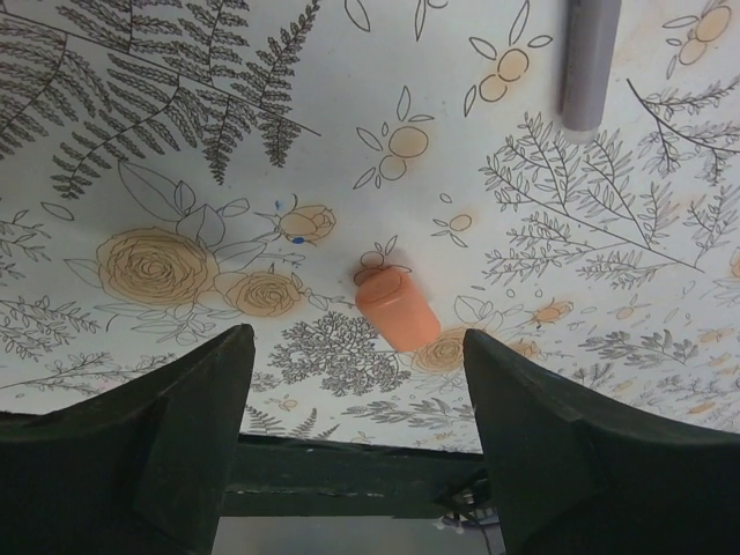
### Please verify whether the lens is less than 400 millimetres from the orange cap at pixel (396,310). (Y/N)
Y.

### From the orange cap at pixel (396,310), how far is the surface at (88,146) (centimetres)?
11.5

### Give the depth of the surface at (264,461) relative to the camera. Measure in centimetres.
29.9

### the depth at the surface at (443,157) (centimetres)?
14.9

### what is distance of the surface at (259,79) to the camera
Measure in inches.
4.7

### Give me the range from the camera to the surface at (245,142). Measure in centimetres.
13.3

